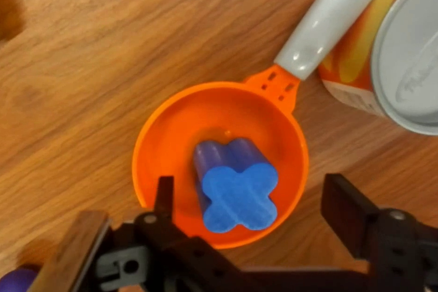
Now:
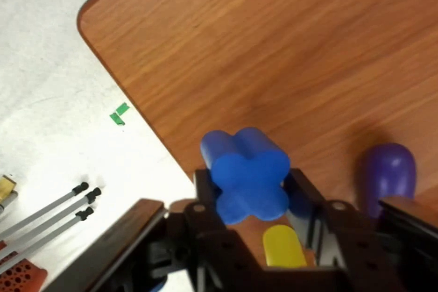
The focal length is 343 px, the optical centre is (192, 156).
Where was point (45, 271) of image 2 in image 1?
out of view
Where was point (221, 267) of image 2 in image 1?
on the gripper
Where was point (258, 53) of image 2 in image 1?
out of view
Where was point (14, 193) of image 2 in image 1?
out of view
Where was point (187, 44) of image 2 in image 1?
out of view
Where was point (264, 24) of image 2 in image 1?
out of view
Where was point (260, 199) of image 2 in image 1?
moved
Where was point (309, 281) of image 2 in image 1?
on the gripper
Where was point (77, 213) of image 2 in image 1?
out of view
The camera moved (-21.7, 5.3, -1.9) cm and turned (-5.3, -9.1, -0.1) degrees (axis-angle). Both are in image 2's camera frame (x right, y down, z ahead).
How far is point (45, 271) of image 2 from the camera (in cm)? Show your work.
Match in image 1: out of view, so can't triangulate
Depth by eye ≈ 145.8 cm
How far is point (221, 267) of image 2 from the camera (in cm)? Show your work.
Match in image 1: it moves with the camera, so can't triangulate
Depth by eye ≈ 8.8 cm
